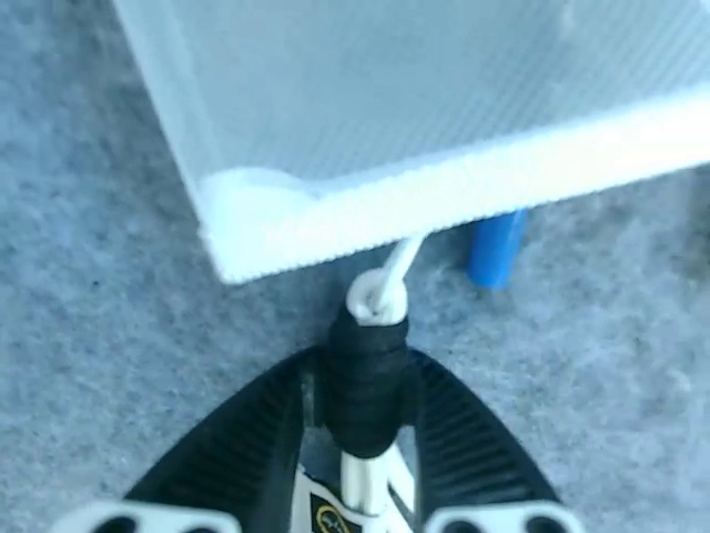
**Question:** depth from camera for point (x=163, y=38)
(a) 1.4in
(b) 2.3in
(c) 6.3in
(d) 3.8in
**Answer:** d

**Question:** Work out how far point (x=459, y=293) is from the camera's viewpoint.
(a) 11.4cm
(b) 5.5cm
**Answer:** a

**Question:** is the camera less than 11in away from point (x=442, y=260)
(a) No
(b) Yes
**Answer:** b

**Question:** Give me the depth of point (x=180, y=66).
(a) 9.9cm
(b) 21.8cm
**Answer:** a

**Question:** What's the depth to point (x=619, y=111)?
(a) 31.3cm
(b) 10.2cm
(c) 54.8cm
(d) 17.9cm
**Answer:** b

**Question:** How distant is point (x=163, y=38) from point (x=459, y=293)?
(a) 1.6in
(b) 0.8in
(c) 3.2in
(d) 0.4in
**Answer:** c

